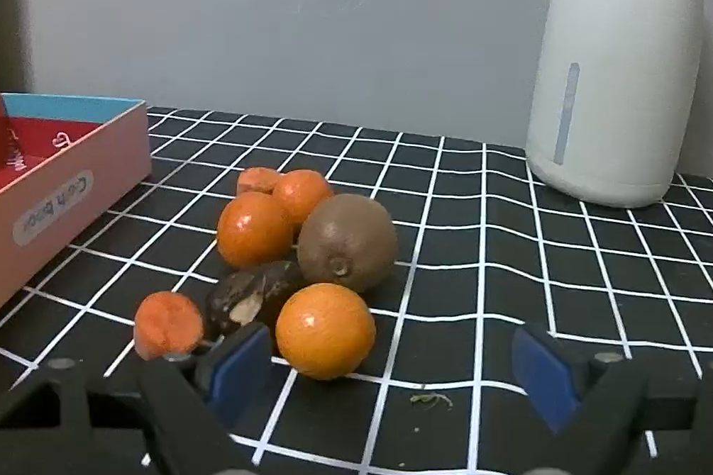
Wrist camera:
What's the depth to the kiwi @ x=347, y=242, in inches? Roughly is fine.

Its depth is about 10 inches.

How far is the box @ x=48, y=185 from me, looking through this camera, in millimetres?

Depth: 255 millimetres.

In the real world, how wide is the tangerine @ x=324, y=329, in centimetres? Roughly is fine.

Probably around 4 centimetres.

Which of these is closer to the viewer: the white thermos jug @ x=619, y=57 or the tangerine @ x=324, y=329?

The nearer one is the tangerine.

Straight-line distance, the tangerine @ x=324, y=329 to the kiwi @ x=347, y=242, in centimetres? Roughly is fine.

I'd say 6 centimetres.

